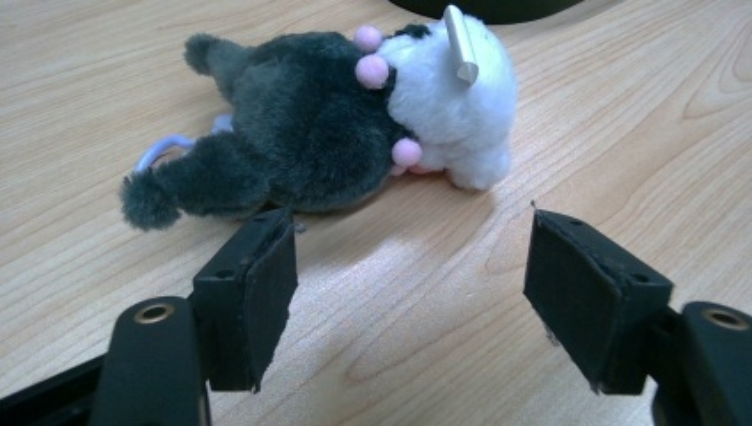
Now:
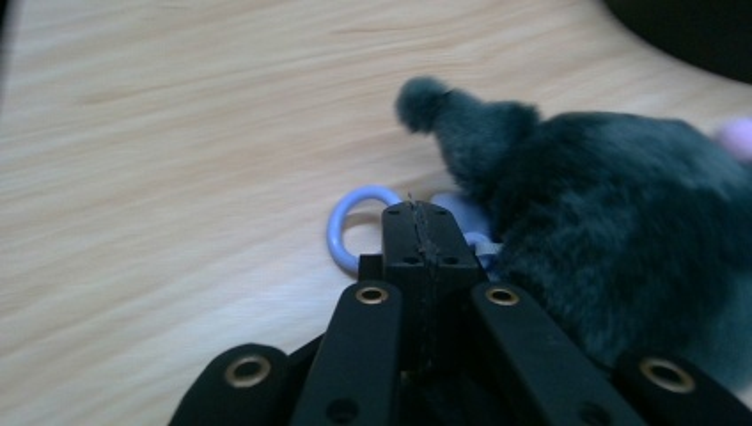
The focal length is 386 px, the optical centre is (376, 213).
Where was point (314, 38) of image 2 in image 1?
[139, 35]
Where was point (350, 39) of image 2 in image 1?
[170, 33]
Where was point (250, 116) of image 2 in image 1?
[85, 100]
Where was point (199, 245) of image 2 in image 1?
[45, 196]
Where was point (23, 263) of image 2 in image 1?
out of view
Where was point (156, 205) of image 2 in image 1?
[2, 176]
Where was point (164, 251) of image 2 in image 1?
[12, 206]
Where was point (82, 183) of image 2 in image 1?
out of view
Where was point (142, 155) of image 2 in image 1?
out of view
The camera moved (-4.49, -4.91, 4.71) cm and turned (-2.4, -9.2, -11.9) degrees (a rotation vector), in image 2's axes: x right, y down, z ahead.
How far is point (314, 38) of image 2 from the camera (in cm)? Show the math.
Match in image 1: (139, 35)
Lens distortion: small
With the camera's turn undone = (139, 35) rotated by (2.4, 9.2, 11.9) degrees = (253, -8)
Disparity in x = 253 - 314 = -61 px
Pixels from centre = 253 - 376 = -123 px
Depth = (focal length * move right - pixels from centre * move ahead) / disparity = (386 * (-4.49) - (-123) * 4.71) / (-61) = (-1733.14 - (-579.33)) / (-61) = -1153.81 / (-61) = 18.9 cm
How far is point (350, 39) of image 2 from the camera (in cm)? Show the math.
Match in image 1: (170, 33)
Lens distortion: small
With the camera's turn undone = (170, 33) rotated by (2.4, 9.2, 11.9) degrees = (280, -6)
Disparity in x = 280 - 350 = -70 px
Pixels from centre = 280 - 376 = -96 px
Depth = (focal length * move right - pixels from centre * move ahead) / disparity = (386 * (-4.49) - (-96) * 4.71) / (-70) = (-1733.14 - (-452.16)) / (-70) = -1280.98 / (-70) = 18.3 cm
